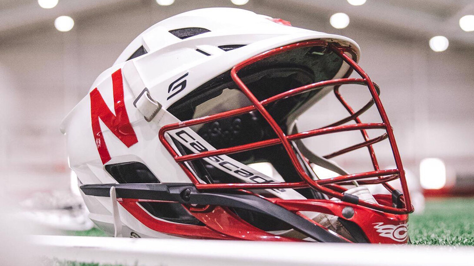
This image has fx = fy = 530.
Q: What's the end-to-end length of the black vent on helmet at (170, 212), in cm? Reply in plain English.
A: I'd say 6.5 centimetres.
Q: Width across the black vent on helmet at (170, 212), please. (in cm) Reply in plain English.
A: My estimate is 1.8 centimetres.
